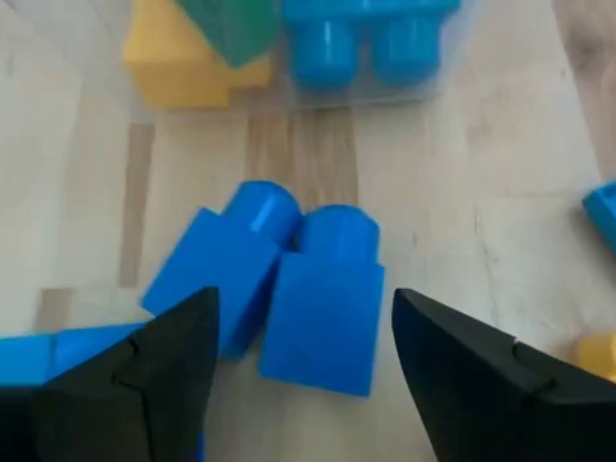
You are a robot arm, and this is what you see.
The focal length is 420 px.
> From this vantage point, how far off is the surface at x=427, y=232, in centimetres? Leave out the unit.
15.9
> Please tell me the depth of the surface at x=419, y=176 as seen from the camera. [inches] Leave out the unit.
6.5
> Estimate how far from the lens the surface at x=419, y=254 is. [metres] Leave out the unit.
0.156
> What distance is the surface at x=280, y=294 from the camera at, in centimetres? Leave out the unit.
12.3
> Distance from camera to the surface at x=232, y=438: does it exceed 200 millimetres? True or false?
False.
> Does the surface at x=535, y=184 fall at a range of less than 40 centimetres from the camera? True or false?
True.
